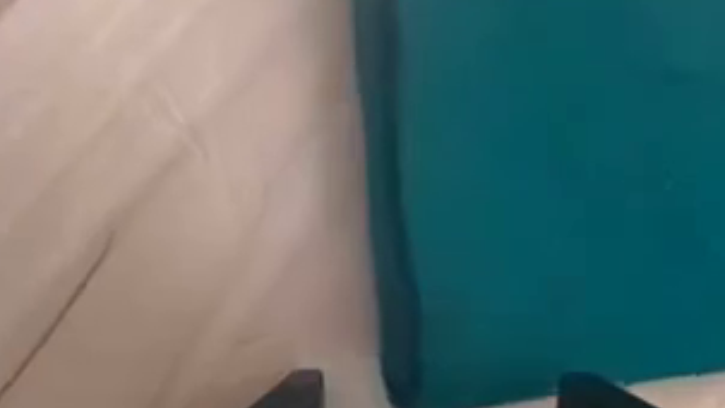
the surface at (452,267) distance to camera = 11cm
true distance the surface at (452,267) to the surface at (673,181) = 4cm
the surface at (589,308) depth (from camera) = 11cm
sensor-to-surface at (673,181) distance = 12cm
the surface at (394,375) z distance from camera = 10cm
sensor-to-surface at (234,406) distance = 9cm
